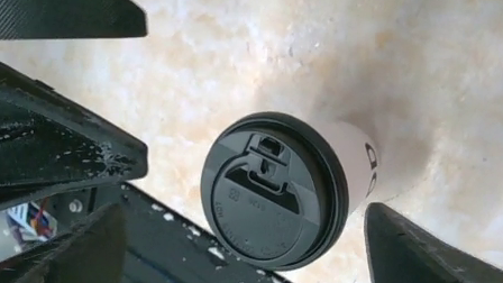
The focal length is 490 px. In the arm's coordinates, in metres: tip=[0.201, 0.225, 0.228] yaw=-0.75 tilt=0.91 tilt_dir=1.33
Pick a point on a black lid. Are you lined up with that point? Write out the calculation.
Black lid: at (273, 174)
Spot straight below the gripper: (419, 144)
Offset right in the picture ≈ -0.047 m
Offset up in the picture ≈ -0.008 m
Picture right, in the arm's axes = (cos(yaw), sin(yaw)) = (cos(-0.75), sin(-0.75)) = (0.732, -0.682)
Picture up, in the arm's axes = (-sin(yaw), cos(yaw)) = (0.682, 0.732)
Move = offset right * picture right + offset up * picture up = -0.047 * (0.732, -0.682) + (-0.008) * (0.682, 0.732) = (-0.040, 0.026) m
Target = tip + move = (0.201, 0.225) + (-0.040, 0.026) = (0.161, 0.251) m
Distance to move = sqrt((-0.040)^2 + 0.026^2) = 0.048 m
Lined up (within 0.02 m)? 0.048 >= 0.02, so no
